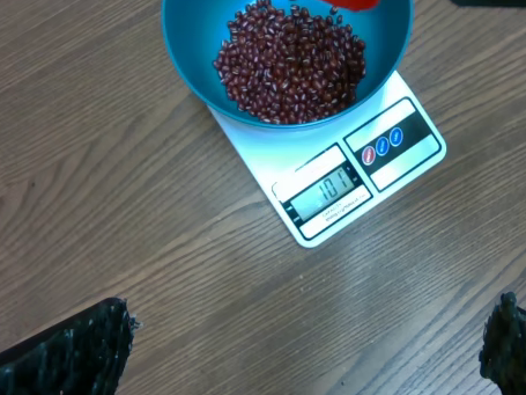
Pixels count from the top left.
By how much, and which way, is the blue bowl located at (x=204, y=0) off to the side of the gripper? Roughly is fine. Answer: Estimate: 0.08 m to the left.
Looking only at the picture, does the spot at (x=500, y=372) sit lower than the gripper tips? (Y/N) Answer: Y.
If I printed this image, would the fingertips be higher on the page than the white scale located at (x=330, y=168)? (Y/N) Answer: N.
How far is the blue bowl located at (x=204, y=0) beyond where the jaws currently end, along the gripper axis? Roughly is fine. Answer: Around 0.25 m to go.
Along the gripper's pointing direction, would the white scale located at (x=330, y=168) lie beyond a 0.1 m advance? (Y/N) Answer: Y
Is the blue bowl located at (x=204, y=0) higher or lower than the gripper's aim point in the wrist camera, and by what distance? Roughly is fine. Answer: 0.07 m up in the wrist view.
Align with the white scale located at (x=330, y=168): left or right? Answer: The white scale located at (x=330, y=168)? right.
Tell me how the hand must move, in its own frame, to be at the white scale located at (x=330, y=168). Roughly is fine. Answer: Move the gripper 0.01 m to the right, 0.05 m down and 0.22 m forward.
